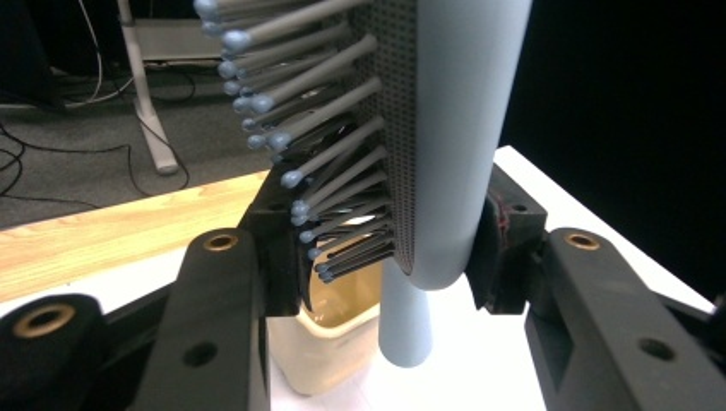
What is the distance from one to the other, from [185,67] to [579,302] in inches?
85.84

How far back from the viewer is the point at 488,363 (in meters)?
0.338

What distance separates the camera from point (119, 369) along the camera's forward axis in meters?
0.063

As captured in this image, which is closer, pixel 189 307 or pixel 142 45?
pixel 189 307

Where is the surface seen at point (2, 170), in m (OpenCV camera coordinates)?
(-1.176, -0.116, 1.204)

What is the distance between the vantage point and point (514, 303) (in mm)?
91

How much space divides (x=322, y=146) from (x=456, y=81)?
3.4 cm

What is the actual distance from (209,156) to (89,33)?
0.551 m

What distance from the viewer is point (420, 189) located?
3.05 inches

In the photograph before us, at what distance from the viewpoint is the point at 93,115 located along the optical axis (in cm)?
147.9

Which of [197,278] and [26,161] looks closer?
[197,278]

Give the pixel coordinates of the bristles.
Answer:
[300, 146]

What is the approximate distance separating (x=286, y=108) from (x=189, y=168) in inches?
57.50

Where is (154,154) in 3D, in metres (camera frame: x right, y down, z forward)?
(-0.762, -0.186, 1.352)

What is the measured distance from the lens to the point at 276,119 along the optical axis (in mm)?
77

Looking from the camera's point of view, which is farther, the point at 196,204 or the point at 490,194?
the point at 196,204

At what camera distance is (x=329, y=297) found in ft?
1.136

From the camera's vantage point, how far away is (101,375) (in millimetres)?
61
